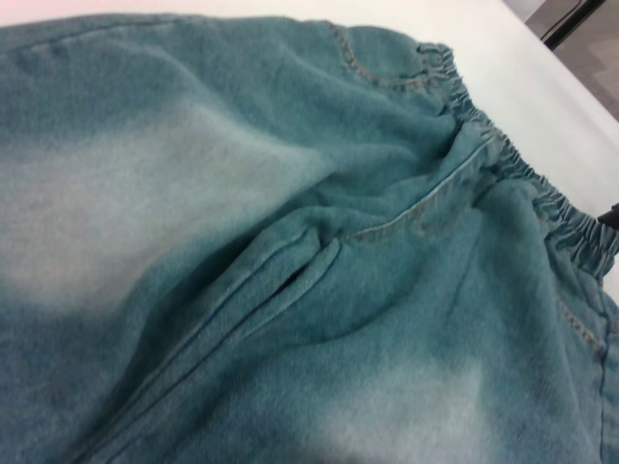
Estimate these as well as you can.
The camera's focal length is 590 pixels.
(1) Compute the depth of the point at column 64, row 72 in camera coordinates. Measure in mm. Roughly is fine. Format: JSON
Solution: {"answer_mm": 294}
(2) Compute the depth of the point at column 176, row 353 in camera coordinates. Measure in mm. Roughly is fine. Format: JSON
Solution: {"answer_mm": 213}
(3) Compute the depth of the point at column 610, row 160 in camera coordinates. Measure in mm. Roughly is fine. Format: JSON
Solution: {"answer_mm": 633}
(4) Compute the depth of the point at column 260, row 387 in camera coordinates. Measure in mm. Roughly is fine. Format: JSON
Solution: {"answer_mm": 224}
(5) Compute the depth of the point at column 413, row 87 in camera coordinates. Measure in mm. Roughly is fine. Format: JSON
Solution: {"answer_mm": 455}
(6) Compute the depth of the point at column 31, row 279 in camera coordinates. Measure in mm. Roughly is fine. Format: JSON
Solution: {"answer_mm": 222}
